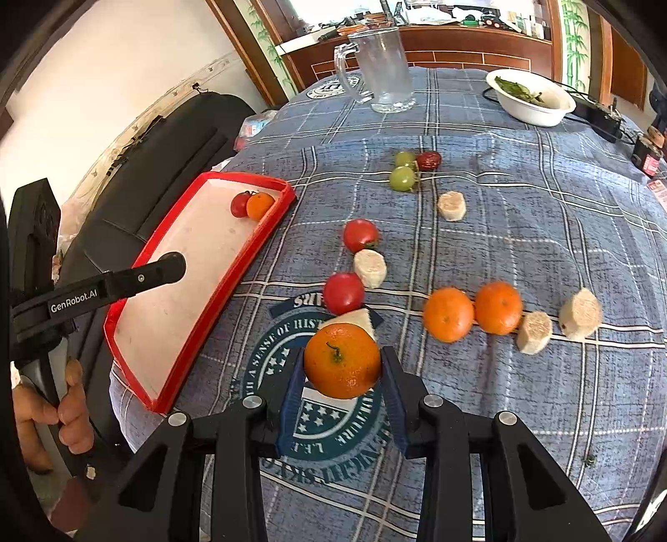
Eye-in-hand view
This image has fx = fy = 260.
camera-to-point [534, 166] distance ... 21 cm
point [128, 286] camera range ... 12 cm
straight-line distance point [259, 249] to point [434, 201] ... 19 cm
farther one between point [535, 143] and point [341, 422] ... point [535, 143]
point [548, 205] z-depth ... 18 cm
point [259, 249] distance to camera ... 28 cm
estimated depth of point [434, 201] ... 23 cm
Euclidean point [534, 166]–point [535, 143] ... 3 cm
